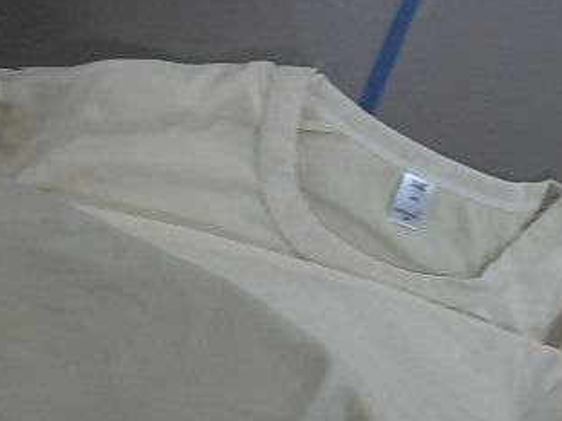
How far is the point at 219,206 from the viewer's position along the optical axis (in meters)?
0.391

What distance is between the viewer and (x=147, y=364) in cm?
22.7

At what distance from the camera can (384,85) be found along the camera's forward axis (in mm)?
415

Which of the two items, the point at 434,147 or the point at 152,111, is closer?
the point at 152,111

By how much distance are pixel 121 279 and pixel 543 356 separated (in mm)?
297

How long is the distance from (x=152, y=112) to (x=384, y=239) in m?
0.133

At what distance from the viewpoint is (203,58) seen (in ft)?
1.251

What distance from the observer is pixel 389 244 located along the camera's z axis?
0.426 metres

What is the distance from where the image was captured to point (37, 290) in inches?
9.71

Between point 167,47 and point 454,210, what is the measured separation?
0.171 m

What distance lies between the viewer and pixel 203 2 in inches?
14.86

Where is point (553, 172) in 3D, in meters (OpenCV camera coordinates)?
(0.152, -0.021, 0.459)

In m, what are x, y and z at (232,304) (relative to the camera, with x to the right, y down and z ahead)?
(-0.012, 0.024, 0.216)

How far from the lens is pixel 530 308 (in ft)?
1.511

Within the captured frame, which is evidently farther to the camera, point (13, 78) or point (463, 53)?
point (463, 53)

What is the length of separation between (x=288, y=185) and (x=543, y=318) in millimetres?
172

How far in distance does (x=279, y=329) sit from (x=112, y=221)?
0.183 m

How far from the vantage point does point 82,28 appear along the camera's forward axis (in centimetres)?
36.1

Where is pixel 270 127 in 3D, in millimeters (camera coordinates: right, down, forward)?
(-5, -39, 390)

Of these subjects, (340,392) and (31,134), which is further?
(31,134)

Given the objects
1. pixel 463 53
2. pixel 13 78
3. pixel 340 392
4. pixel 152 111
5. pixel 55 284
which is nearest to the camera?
pixel 340 392

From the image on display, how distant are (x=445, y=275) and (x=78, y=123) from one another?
201 mm

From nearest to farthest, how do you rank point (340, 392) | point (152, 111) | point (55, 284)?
point (340, 392) < point (55, 284) < point (152, 111)
